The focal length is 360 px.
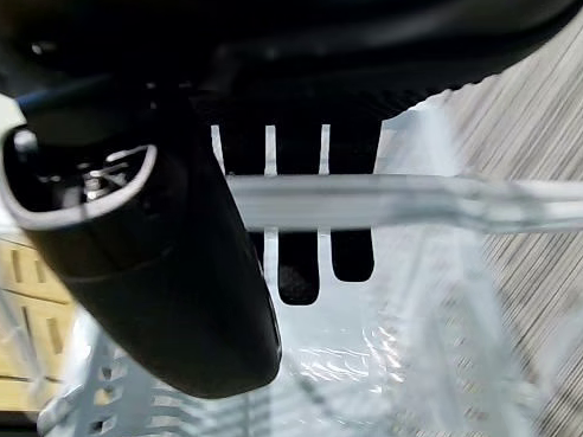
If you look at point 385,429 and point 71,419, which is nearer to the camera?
point 71,419

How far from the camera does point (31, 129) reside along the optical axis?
52 millimetres

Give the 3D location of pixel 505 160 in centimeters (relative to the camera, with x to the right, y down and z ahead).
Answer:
(40.8, -11.1, 71.6)

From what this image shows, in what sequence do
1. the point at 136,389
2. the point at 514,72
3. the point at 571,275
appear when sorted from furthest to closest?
the point at 514,72 > the point at 571,275 > the point at 136,389

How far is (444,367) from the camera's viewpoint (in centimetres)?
27.4

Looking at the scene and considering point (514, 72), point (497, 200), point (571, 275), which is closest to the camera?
point (497, 200)

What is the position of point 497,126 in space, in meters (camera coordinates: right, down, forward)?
(0.412, -0.186, 0.755)

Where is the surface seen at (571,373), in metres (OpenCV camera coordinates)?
(0.405, 0.225, 0.530)

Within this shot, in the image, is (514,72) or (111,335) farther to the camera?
(514,72)

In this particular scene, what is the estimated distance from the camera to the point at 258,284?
0.241 feet

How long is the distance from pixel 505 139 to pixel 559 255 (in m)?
0.253

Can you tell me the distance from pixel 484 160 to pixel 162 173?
0.806m

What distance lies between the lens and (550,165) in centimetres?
66.4

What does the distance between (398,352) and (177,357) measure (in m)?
0.279

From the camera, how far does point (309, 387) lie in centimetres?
32.1

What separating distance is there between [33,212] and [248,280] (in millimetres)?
37

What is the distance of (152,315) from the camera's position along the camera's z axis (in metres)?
0.061

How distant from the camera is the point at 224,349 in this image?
0.236 feet

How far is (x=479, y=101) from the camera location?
80.3cm

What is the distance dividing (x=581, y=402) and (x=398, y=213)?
0.598 m

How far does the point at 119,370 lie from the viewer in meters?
0.224

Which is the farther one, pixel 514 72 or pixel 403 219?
pixel 514 72

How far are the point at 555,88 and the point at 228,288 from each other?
34.03 inches
